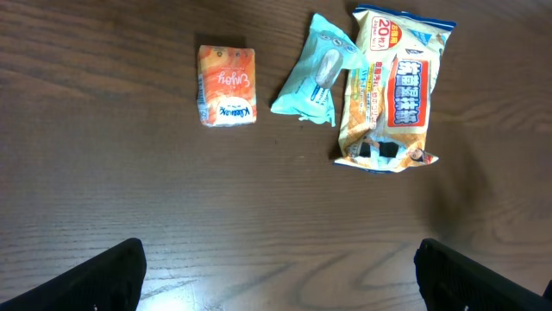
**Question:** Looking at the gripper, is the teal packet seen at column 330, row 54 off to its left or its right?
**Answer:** For the teal packet seen at column 330, row 54, it's right.

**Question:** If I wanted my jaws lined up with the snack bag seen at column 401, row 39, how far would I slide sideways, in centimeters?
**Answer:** 14.0 cm right.

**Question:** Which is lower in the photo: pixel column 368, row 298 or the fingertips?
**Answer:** Pixel column 368, row 298 is lower in the photo.

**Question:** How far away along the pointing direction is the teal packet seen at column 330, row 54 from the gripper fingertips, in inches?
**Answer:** 9.6 in from the fingertips.

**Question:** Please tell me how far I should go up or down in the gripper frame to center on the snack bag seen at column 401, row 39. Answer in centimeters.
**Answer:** Move 5.2 cm up.

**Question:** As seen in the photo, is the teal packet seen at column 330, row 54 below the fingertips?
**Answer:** No.

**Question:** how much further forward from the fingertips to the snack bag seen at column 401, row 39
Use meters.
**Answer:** I'd say 0.272 m.

